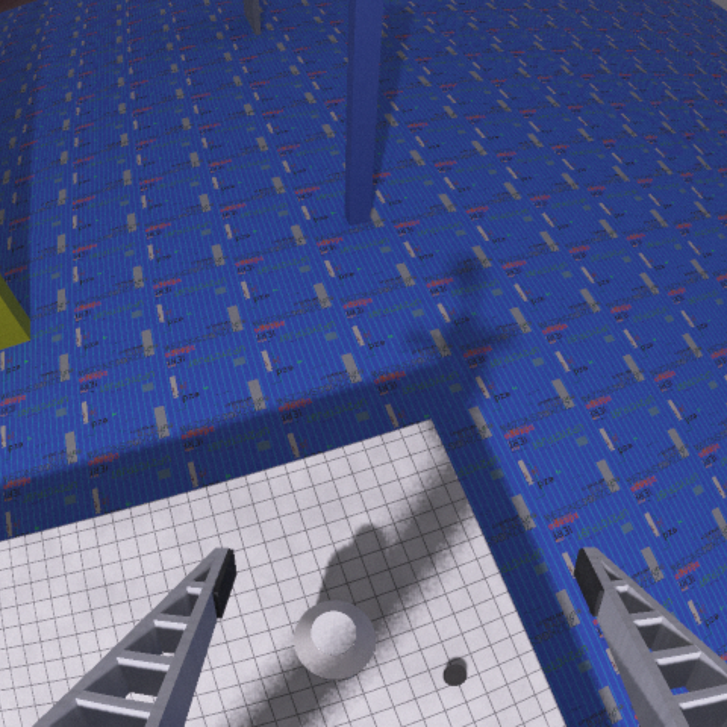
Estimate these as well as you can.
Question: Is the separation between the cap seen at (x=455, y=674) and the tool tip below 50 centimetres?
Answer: yes

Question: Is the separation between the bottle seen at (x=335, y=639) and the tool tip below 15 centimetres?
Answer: no

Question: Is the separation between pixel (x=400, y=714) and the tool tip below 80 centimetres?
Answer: yes

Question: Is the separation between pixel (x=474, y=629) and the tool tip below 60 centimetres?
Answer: yes

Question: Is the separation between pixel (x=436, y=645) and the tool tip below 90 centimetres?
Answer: yes

